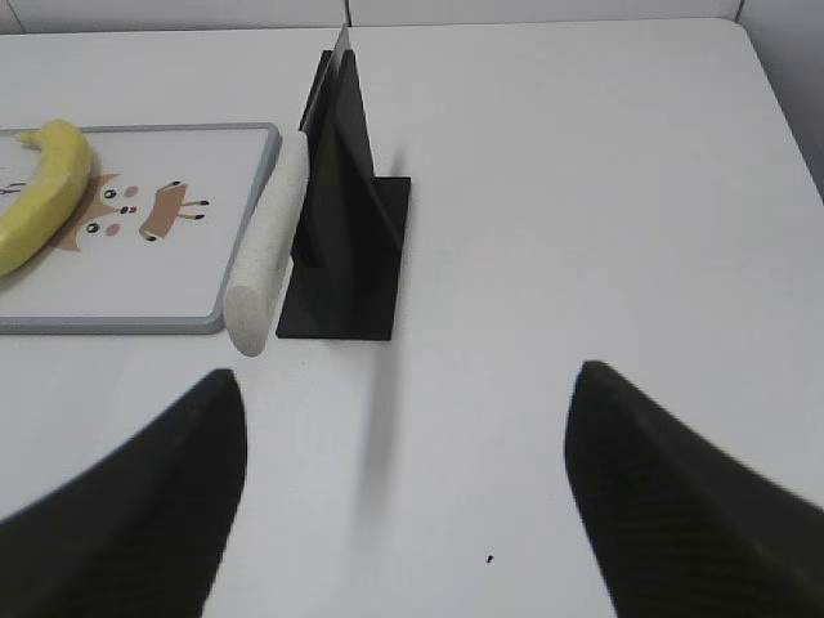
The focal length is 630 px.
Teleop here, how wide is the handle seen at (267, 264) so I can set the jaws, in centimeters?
2.2

